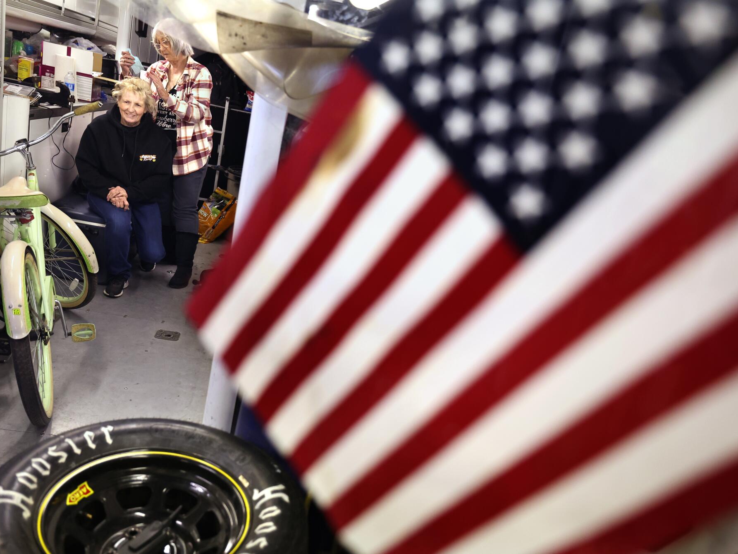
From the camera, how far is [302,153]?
0.89 m

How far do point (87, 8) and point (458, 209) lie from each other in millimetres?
5674

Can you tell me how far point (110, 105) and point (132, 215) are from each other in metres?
2.07

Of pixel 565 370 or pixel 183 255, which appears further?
pixel 183 255

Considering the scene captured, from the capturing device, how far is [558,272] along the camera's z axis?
0.72 meters

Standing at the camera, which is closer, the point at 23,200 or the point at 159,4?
the point at 159,4

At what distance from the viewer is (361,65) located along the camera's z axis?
0.83 meters

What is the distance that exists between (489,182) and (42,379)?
2426 millimetres

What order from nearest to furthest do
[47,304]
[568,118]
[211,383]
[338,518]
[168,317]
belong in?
[568,118], [338,518], [211,383], [47,304], [168,317]

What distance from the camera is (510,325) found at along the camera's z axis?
0.76 metres

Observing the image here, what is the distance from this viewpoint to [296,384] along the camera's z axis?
0.93 metres

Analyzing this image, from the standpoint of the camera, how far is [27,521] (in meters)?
1.16

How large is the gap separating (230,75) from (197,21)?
17.5 feet

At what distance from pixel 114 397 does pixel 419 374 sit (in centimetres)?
240

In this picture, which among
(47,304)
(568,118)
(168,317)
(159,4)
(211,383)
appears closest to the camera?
(568,118)

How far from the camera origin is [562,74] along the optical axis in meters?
0.71

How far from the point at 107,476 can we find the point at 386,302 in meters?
0.96

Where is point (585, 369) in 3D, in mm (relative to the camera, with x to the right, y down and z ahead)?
(274, 117, 719)

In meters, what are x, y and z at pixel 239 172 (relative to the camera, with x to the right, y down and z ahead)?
(-1.40, -1.13, 6.12)

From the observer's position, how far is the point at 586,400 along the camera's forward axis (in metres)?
0.72

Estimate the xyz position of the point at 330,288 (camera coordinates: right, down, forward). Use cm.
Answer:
(-6, 2, 88)

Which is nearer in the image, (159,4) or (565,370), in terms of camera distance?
(565,370)

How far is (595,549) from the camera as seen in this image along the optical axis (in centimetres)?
73
